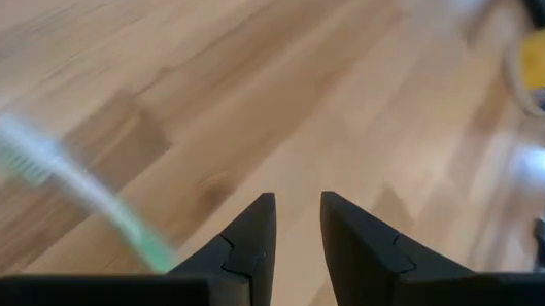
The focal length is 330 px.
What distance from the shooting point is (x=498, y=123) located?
390 mm

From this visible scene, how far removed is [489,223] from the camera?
345mm

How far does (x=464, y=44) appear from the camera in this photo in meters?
0.38

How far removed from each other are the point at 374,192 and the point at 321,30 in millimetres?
132

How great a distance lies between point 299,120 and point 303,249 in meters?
0.09

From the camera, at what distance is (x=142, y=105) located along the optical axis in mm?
176

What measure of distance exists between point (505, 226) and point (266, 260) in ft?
1.27

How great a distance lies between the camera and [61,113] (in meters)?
0.15

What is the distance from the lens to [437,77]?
0.33 meters

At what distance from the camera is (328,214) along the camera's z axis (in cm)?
9.4

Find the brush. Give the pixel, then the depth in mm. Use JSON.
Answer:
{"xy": [74, 190], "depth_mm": 154}

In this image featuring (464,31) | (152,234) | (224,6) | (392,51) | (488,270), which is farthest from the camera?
(464,31)

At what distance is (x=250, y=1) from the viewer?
22.5 centimetres

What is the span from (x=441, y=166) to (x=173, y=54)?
0.26 meters

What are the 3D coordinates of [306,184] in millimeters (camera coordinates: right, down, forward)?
(23, 21, 226)

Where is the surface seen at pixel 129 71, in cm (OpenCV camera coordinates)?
(-7.6, -4.3, 17.5)

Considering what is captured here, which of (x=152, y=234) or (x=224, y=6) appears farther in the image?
(x=224, y=6)

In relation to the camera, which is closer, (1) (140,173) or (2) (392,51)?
(1) (140,173)
